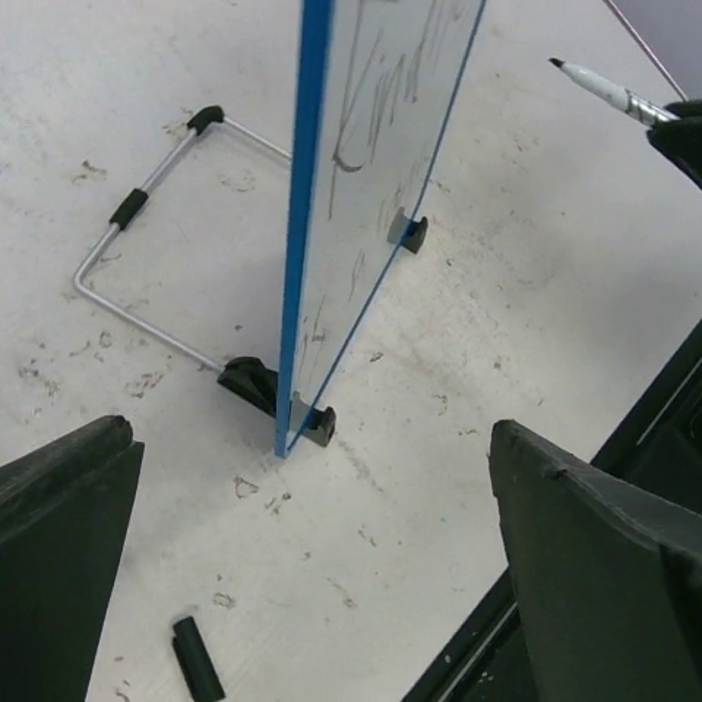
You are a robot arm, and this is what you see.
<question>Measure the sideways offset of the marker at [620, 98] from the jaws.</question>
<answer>right by 15 cm</answer>
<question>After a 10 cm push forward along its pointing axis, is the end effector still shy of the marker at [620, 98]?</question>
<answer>yes</answer>
